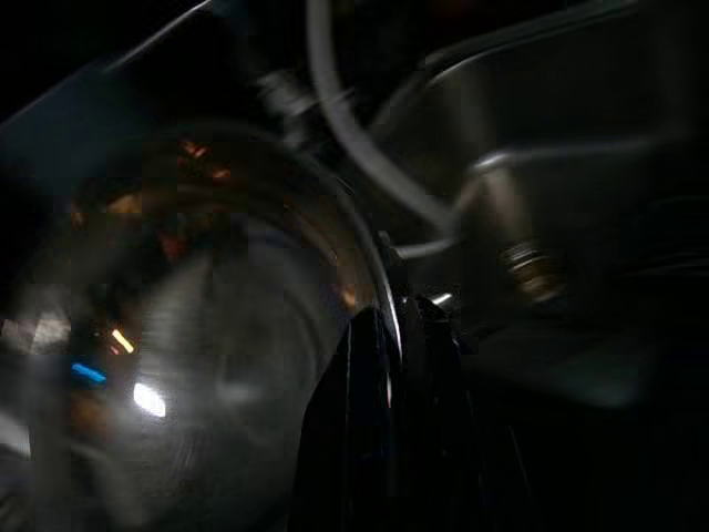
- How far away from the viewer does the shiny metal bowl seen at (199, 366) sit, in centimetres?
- About 16.6 cm.
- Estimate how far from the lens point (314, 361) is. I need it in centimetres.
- Maybe 14.0 cm.
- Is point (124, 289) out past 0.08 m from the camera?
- Yes
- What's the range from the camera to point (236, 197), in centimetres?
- Its depth is about 15.2 cm.
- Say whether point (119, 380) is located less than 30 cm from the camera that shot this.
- Yes
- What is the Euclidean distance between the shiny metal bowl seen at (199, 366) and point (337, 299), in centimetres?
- About 6.9 cm.
